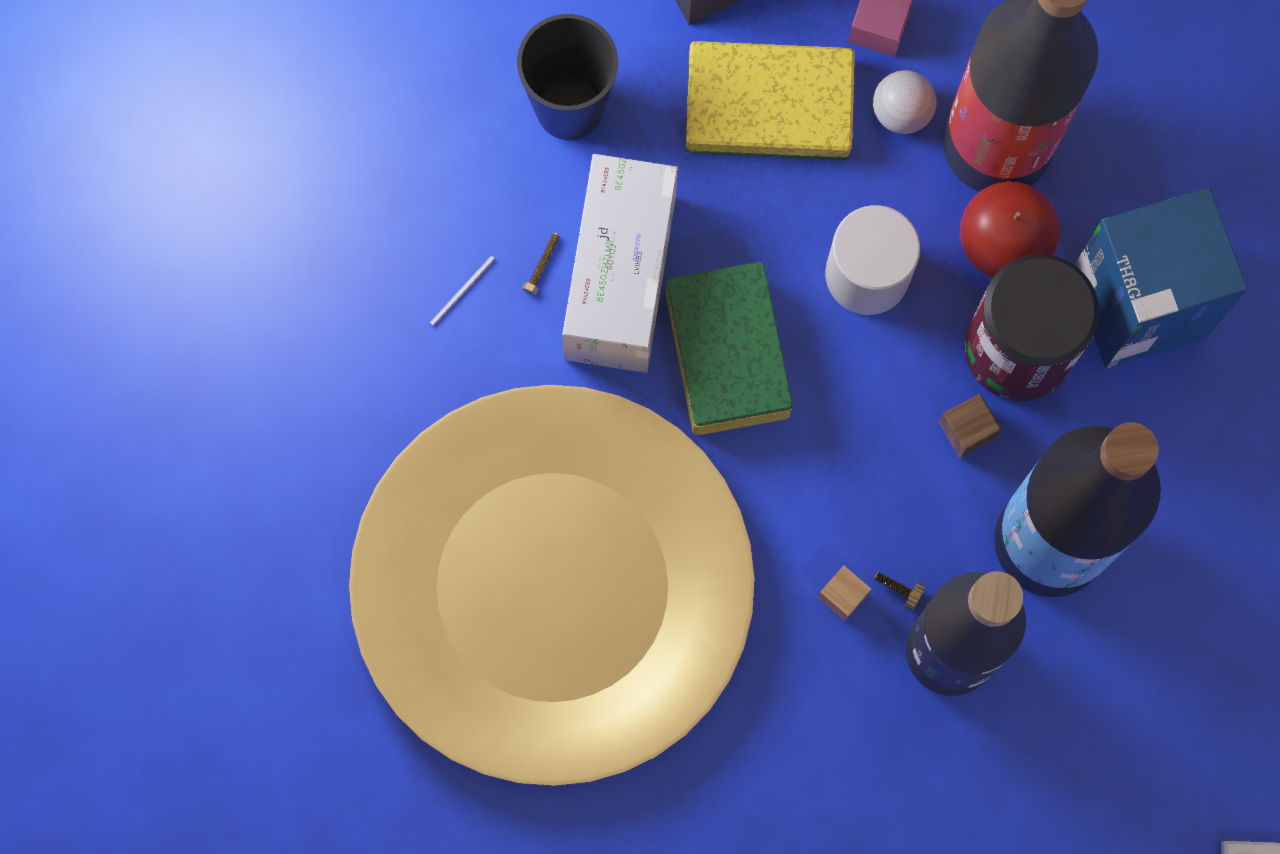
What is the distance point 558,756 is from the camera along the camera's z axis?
6.074 ft

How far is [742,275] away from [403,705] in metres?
0.36

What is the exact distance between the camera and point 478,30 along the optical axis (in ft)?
6.47

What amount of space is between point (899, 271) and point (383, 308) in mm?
349

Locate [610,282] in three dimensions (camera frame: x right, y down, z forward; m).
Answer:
(-0.019, -0.094, 1.863)

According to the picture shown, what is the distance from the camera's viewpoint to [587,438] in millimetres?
1901

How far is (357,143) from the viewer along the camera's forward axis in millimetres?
1955

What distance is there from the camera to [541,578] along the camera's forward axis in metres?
1.89

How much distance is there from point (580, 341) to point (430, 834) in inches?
13.20

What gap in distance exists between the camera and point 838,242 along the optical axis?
187.3cm

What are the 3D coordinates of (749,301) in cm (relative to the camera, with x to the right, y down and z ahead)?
(7.3, -8.3, 189.8)

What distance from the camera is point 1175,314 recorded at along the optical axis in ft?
5.95

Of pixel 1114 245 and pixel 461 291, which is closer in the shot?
pixel 1114 245

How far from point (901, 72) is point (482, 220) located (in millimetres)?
301

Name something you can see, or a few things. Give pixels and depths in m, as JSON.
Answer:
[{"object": "bottle", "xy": [1079, 508], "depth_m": 1.686}, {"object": "box", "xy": [1161, 276], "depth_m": 1.809}]

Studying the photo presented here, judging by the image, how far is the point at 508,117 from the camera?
1.96 m
